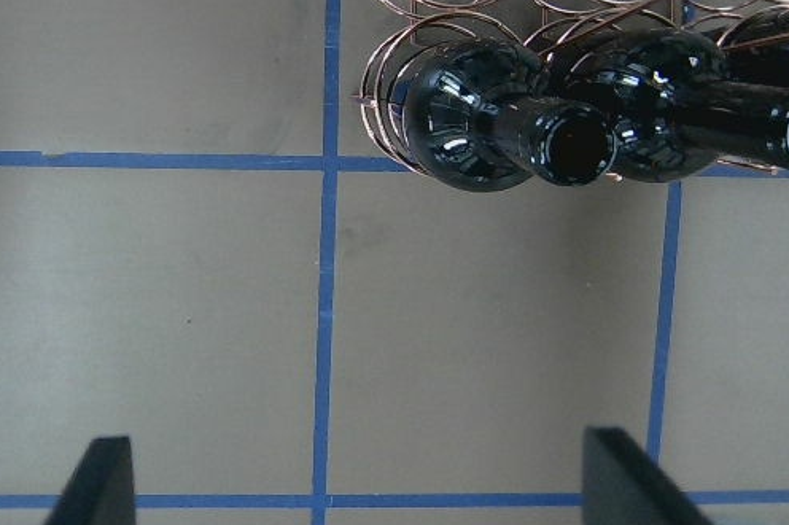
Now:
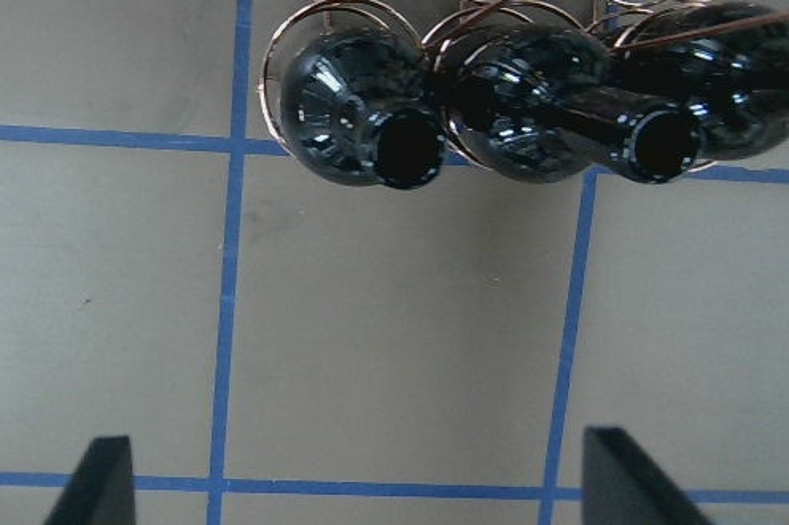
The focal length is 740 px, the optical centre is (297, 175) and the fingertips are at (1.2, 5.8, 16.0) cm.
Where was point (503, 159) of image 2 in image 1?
[623, 159]
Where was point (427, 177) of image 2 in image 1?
[595, 174]
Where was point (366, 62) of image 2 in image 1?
[491, 72]
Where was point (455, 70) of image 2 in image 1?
[562, 79]
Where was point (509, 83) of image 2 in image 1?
[628, 87]
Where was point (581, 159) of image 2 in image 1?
[709, 155]
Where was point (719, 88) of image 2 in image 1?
out of view
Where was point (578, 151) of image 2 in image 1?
[710, 147]
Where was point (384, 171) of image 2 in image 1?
[557, 169]
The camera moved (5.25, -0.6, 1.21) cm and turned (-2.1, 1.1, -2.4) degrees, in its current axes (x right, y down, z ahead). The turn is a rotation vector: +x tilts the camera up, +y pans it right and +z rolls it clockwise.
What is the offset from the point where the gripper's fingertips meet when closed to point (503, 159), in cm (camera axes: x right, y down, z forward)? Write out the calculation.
Match in image 1: (623, 159)
Lens distortion: small
Without the rotation = (623, 159) rotated by (2.1, -1.1, 2.4) degrees = (607, 145)
Parallax in x = 607 - 503 = 104 px
Pixels from centre = 607 - 297 = 310 px
Depth = (focal length * move right - pixels from centre * move ahead) / parallax = (740 * 5.25 - 310 * 1.21) / 104 = (3885 - 375.1) / 104 = 3509.9 / 104 = 33.7 cm
Right of the camera = (x - centre x) * depth / focal length = (503 - 297) * 33.7 / 740 = 9.4 cm
Down from the camera = (y - centre y) * depth / focal length = (159 - 175) * 33.7 / 740 = -0.7 cm
Offset = (right, down, depth) - fingertips = (9.4, -0.7, 33.7) - (1.2, 5.8, 16.0) = (8.2, -6.5, 17.7) cm
Would the fingertips close on that exact spot? no
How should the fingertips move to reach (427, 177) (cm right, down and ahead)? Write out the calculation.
Match in image 1: (595, 174)
Lens distortion: small
Without the rotation = (595, 174) rotated by (2.1, -1.1, 2.4) degrees = (579, 159)
Parallax in x = 579 - 427 = 152 px
Pixels from centre = 579 - 297 = 282 px
Depth = (focal length * move right - pixels from centre * move ahead) / parallax = (740 * 5.25 - 282 * 1.21) / 152 = (3885 - 341.22) / 152 = 3543.78 / 152 = 23.3 cm
Right of the camera = (x - centre x) * depth / focal length = (427 - 297) * 23.3 / 740 = 4.1 cm
Down from the camera = (y - centre y) * depth / focal length = (177 - 175) * 23.3 / 740 = 0.1 cm
Offset = (right, down, depth) - fingertips = (4.1, 0.1, 23.3) - (1.2, 5.8, 16.0) = (2.9, -5.7, 7.3) cm
Would the fingertips close on that exact spot? no
